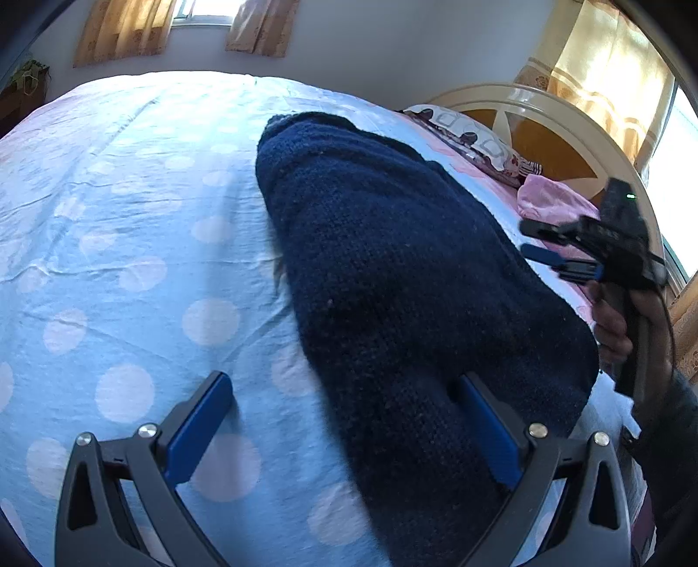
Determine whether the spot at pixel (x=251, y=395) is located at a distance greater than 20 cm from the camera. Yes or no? No.
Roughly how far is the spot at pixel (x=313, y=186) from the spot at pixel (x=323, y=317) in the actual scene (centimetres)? It comes to 7.4 cm.
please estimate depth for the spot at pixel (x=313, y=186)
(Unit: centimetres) 13.5 cm, roughly.
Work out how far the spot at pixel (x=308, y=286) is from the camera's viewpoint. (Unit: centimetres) 11.4 cm from the camera.
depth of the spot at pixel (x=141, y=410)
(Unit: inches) 3.4 in, roughly.
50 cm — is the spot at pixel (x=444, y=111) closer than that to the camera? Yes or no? No.
